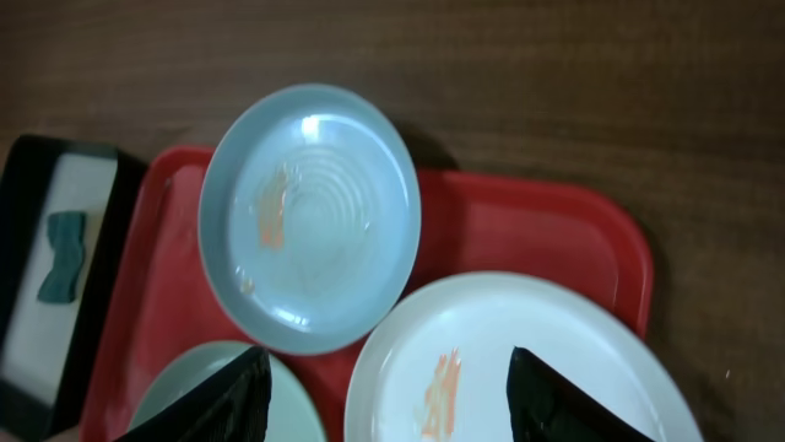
the red tray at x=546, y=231 camera depth:
9.5in
the red tray left-right relation to gripper:
right
